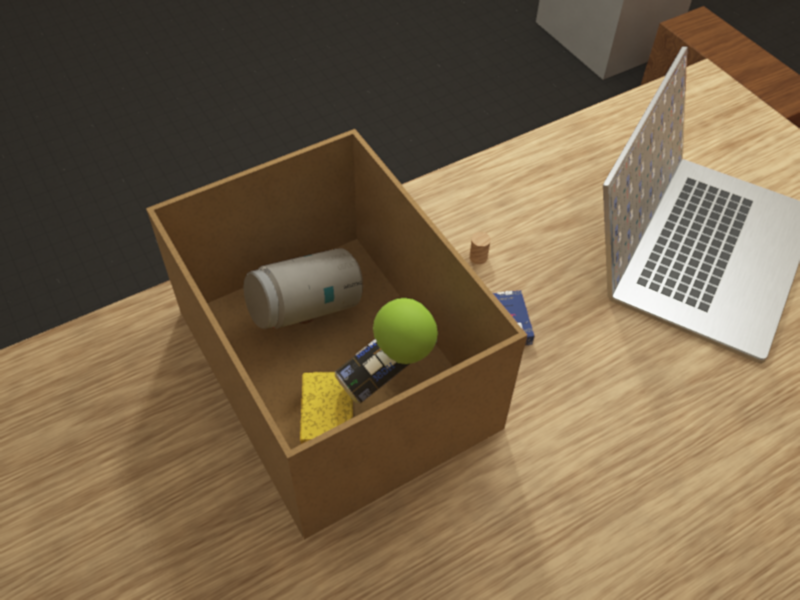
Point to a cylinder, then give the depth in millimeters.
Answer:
(479,248), 1246 millimeters

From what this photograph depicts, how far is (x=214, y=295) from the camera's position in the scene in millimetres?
1214

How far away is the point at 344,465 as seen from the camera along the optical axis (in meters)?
0.915

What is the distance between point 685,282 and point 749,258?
121mm

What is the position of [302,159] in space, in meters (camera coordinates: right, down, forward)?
(-0.132, -0.190, 1.111)

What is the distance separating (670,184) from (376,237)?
0.520 m

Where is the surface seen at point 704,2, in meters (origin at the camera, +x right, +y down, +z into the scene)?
(1.215, -1.187, 3.283)

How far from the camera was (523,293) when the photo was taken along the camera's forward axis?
48.93 inches

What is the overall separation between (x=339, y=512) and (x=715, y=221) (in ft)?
2.513

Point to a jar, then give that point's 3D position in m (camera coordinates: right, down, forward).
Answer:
(303, 288), at (-0.129, -0.015, 1.099)

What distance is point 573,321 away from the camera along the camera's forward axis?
1.213 m

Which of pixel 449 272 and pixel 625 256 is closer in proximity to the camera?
pixel 449 272

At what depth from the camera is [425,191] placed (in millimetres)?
1370

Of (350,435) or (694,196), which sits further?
(694,196)

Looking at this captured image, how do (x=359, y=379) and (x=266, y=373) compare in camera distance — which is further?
(x=266, y=373)

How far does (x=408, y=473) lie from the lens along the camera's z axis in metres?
1.033

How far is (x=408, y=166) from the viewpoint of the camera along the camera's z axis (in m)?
2.685

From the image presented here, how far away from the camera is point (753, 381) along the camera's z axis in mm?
1155

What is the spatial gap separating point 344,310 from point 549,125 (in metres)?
0.547
